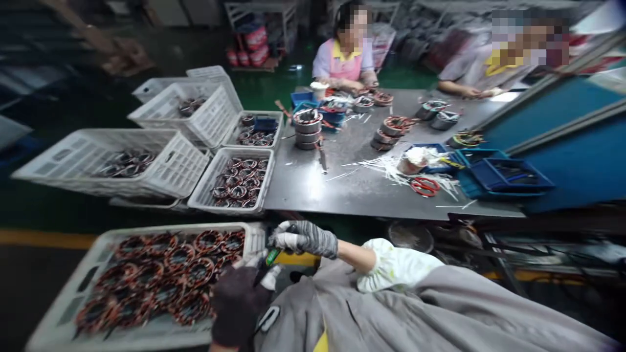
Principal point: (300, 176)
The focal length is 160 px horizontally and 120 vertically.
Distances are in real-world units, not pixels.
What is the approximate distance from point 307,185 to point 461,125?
113.3 cm

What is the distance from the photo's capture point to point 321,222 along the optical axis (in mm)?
1171

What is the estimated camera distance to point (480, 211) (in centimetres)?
64.6

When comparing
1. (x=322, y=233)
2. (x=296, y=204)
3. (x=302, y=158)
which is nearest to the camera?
(x=322, y=233)

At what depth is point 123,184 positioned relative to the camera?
0.731 metres

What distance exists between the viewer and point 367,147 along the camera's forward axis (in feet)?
2.693

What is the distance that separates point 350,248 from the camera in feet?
0.968

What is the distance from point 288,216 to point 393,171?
0.619m

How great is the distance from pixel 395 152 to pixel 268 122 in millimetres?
1101

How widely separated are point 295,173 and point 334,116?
401 mm

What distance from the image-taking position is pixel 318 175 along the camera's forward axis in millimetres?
694

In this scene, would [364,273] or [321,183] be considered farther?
[321,183]

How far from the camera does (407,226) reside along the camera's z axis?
1142 mm

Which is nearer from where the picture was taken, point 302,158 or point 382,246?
point 382,246

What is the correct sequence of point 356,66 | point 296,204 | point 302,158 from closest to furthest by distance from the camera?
1. point 296,204
2. point 302,158
3. point 356,66

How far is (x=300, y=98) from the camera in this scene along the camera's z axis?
3.236 feet

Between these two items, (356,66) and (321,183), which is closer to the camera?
(321,183)

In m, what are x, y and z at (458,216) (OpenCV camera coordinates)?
(0.964, 0.327, 0.944)

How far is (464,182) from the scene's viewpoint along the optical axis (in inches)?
27.24

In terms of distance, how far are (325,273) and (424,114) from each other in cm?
117.7

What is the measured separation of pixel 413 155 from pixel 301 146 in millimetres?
481

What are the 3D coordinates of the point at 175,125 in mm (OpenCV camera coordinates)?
(-817, -438, 1020)

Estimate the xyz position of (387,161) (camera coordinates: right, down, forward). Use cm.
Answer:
(43.6, -9.8, 77.2)
